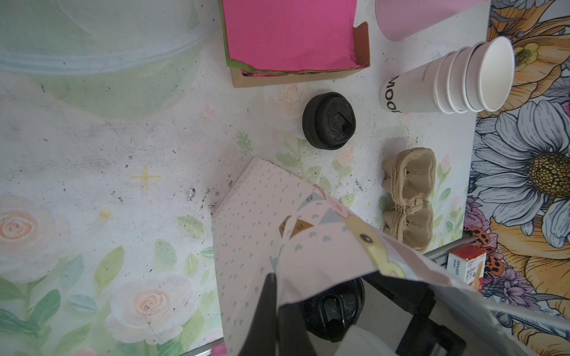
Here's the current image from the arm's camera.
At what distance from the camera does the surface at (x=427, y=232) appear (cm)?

43.8

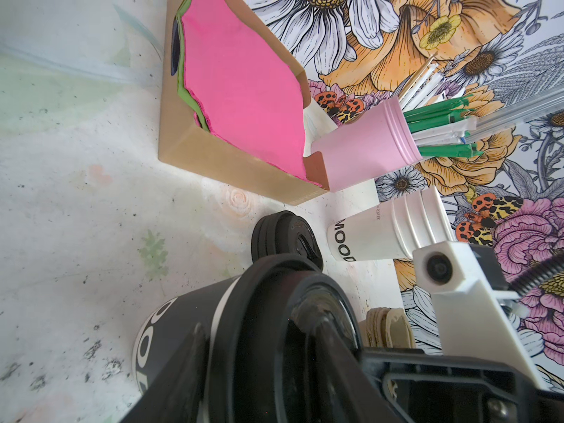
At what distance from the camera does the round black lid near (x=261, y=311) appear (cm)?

8.4

